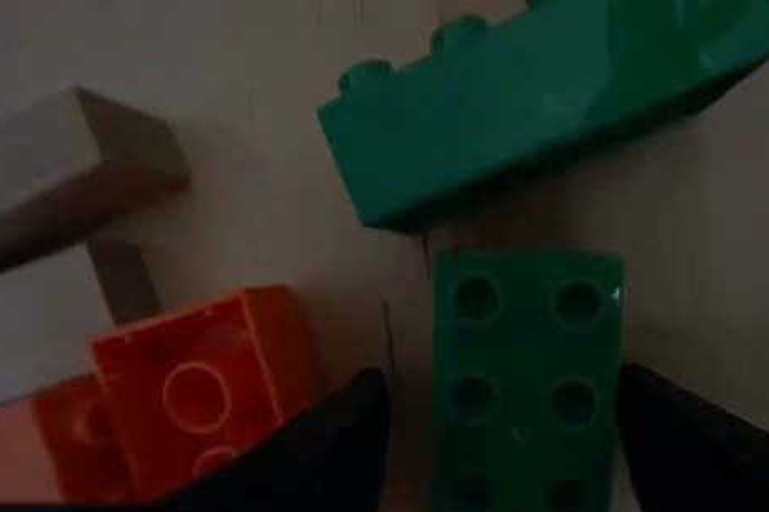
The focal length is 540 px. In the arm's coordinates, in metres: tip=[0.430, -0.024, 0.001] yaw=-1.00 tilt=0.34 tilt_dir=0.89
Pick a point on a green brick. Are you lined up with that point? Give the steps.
Green brick: at (527, 311)
Spot straight below the gripper: (512, 399)
Error right in the picture ≈ 0.003 m
Error up in the picture ≈ 0.018 m
Picture right, in the arm's axes = (cos(yaw), sin(yaw)) = (cos(-1.00), sin(-1.00)) = (0.540, -0.841)
Picture up, in the arm's axes = (-sin(yaw), cos(yaw)) = (0.841, 0.540)
Move = error right × picture right + error up × picture up = 0.003 × (0.540, -0.841) + 0.018 × (0.841, 0.540) = (0.017, 0.007) m
Goal = tip + move = (0.430, -0.024) + (0.017, 0.007) = (0.447, -0.017) m
Length of the move = √(0.017² + 0.007²) = 0.018 m
Lined up (within 0.02 m)? 0.018 < 0.02, so yes
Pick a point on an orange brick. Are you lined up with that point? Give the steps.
Orange brick: at (209, 369)
Spot straight below the gripper: (512, 399)
Error right in the picture ≈ -0.050 m
Error up in the picture ≈ 0.009 m
Picture right, in the arm's axes = (cos(yaw), sin(yaw)) = (cos(-1.00), sin(-1.00)) = (0.540, -0.841)
Picture up, in the arm's axes = (-sin(yaw), cos(yaw)) = (0.841, 0.540)
Move = error right × picture right + error up × picture up = -0.050 × (0.540, -0.841) + 0.009 × (0.841, 0.540) = (-0.019, 0.047) m
Goal = tip + move = (0.430, -0.024) + (-0.019, 0.047) = (0.411, 0.023) m
Length of the move = √((-0.019)² + 0.047²) = 0.051 m
Lined up (within 0.02 m)? 0.051 ≥ 0.02, so no
